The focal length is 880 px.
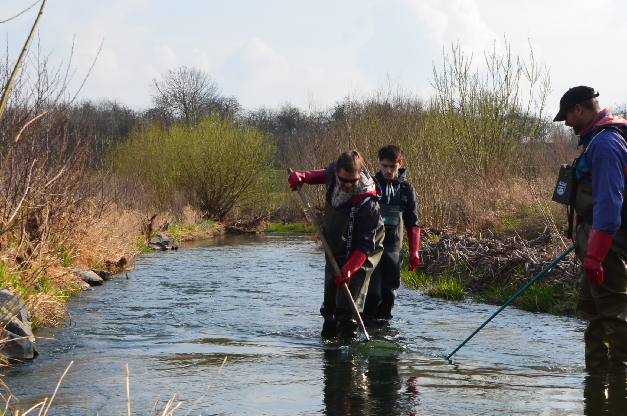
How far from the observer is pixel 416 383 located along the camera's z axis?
24.3ft

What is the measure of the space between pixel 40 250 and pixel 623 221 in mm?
9571

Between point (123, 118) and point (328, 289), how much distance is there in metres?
50.4

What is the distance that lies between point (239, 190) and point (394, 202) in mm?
33502

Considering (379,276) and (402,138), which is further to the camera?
(402,138)

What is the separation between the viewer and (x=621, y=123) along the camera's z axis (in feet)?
22.3

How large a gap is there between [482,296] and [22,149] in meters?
7.55

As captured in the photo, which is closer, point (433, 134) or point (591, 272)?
point (591, 272)

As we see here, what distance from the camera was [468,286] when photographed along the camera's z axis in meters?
15.0

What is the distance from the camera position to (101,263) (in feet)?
60.9

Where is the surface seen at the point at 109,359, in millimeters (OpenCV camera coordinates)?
(-1954, 1458, 8515)

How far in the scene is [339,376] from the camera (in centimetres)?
768

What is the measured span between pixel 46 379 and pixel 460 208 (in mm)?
15389

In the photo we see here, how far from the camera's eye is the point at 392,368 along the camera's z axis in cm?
814

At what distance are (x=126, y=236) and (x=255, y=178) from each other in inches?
768

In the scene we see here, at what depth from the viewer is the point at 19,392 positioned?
683 centimetres

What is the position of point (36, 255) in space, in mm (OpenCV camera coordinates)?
(-4079, 704, 13172)

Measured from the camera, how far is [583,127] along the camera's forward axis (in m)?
6.97

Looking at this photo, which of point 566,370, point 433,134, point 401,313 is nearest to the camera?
point 566,370

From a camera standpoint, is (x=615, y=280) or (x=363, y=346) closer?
(x=615, y=280)

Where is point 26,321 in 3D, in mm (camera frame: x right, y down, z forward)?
(-2962, 1176, 9214)

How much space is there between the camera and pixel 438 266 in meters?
17.2

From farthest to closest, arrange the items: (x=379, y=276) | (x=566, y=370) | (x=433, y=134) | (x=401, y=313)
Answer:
(x=433, y=134), (x=401, y=313), (x=379, y=276), (x=566, y=370)
